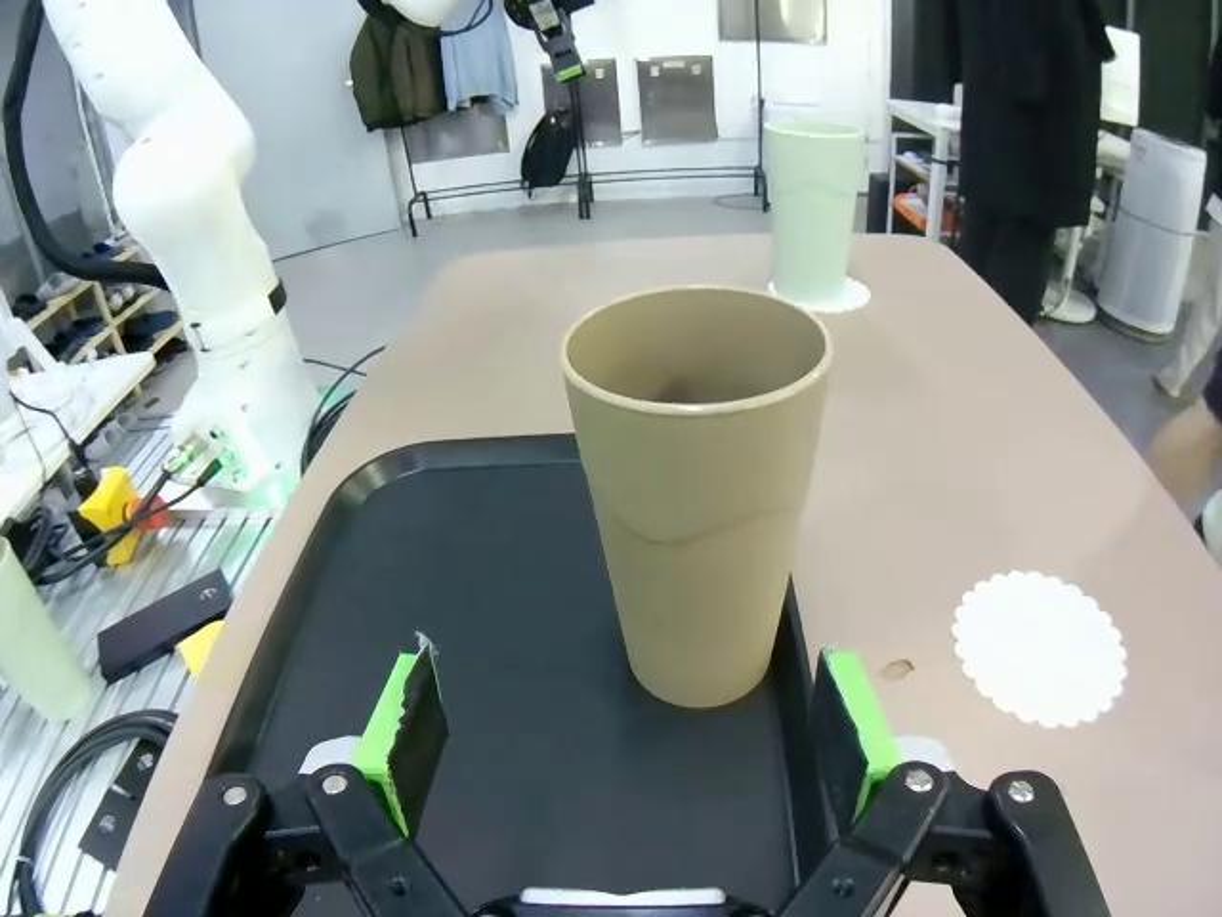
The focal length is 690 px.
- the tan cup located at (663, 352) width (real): 0.07 meters
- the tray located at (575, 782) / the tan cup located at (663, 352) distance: 0.17 meters
